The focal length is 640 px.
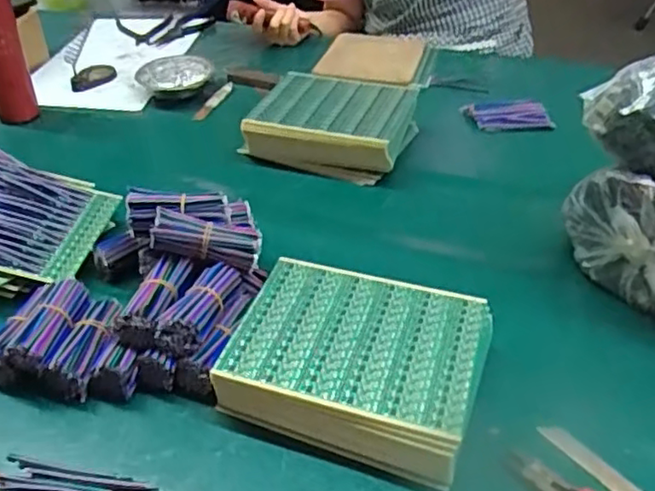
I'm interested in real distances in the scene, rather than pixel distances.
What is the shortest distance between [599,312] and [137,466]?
18.11 inches

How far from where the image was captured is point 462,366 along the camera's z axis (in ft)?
1.722

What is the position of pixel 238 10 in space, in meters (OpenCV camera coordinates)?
(-0.155, -0.400, 1.104)

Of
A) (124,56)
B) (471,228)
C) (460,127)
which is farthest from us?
(124,56)

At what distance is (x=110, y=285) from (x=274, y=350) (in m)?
0.228

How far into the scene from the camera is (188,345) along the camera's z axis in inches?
20.95

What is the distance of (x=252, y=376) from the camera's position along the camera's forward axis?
1.653ft

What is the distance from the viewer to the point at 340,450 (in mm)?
501

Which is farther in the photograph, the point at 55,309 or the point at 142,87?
the point at 142,87

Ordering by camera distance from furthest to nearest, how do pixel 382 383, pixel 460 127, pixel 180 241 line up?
pixel 460 127, pixel 180 241, pixel 382 383

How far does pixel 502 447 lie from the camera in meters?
0.515

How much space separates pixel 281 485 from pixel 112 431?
0.482 feet

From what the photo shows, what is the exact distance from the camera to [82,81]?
3.470 feet

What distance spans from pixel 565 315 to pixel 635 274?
0.238 feet

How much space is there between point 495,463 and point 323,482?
0.429ft

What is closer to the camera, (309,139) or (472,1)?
(309,139)

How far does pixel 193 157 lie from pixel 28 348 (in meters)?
0.454

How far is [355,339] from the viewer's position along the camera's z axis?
0.544 metres

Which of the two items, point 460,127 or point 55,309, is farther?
point 460,127

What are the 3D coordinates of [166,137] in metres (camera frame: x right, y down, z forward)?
(-0.245, -0.164, 0.962)

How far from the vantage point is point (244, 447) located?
1.654 ft

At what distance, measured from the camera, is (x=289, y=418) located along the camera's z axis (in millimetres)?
513

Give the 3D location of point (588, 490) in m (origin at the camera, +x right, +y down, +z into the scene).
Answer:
(0.183, 0.175, 0.480)
